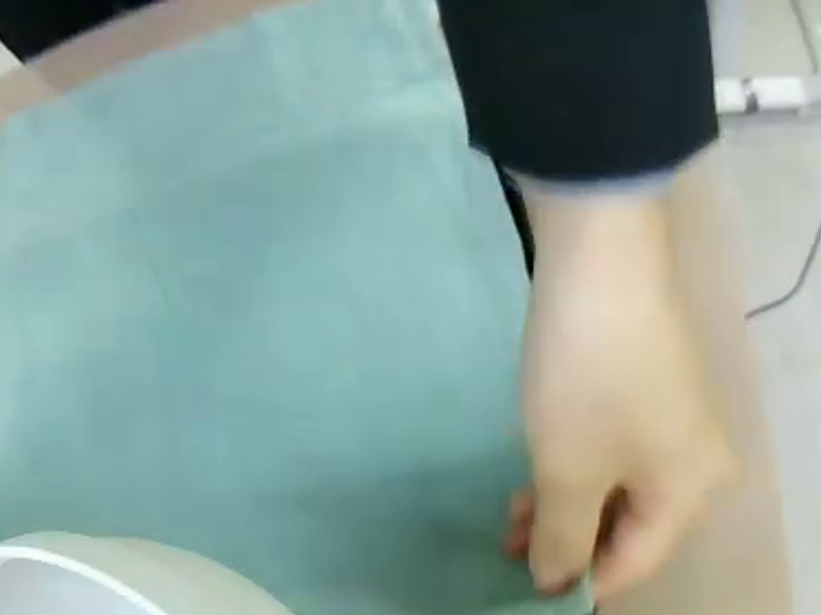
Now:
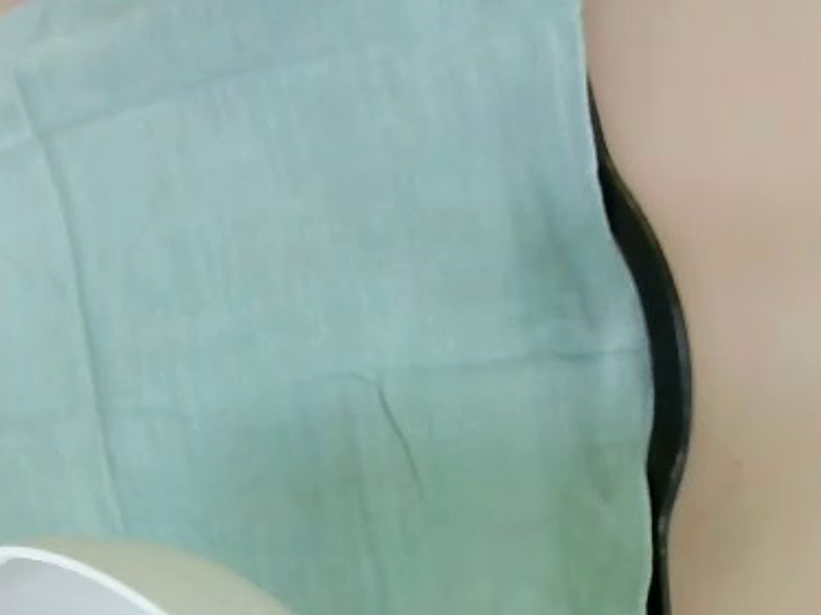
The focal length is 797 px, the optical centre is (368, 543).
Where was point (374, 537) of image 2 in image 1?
[390, 510]
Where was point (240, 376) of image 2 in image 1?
[302, 404]
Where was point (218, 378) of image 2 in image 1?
[287, 406]
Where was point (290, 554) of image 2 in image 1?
[333, 525]
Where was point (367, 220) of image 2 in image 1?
[386, 302]
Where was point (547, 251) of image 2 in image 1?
[500, 318]
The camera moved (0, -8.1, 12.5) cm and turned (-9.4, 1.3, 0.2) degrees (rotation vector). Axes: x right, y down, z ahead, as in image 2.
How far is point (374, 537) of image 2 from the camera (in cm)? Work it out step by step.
In image 1: (390, 510)
Lens distortion: small
With the camera's turn undone = (390, 510) rotated by (9.4, -1.3, -0.2) degrees = (372, 377)
Shift in y = 377 - 537 = -160 px
Pixels from centre = 377 - 543 = -166 px
Depth = (focal length * move down - pixels from centre * move ahead) / shift = (797 * (-8.1) - (-166) * 12.5) / (-160) = (-6455.7 - (-2075)) / (-160) = -4380.7 / (-160) = 27.4 cm
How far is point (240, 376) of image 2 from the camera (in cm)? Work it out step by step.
In image 1: (302, 404)
Lens distortion: small
With the camera's turn undone = (302, 404) rotated by (9.4, -1.3, -0.2) degrees = (280, 264)
Shift in y = 264 - 376 = -112 px
Pixels from centre = 264 - 543 = -279 px
Depth = (focal length * move down - pixels from centre * move ahead) / shift = (797 * (-8.1) - (-279) * 12.5) / (-112) = (-6455.7 - (-3487.5)) / (-112) = -2968.2 / (-112) = 26.5 cm
